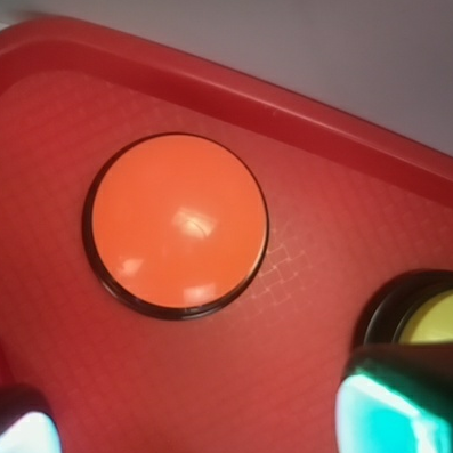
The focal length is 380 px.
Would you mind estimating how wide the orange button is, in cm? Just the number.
7.3

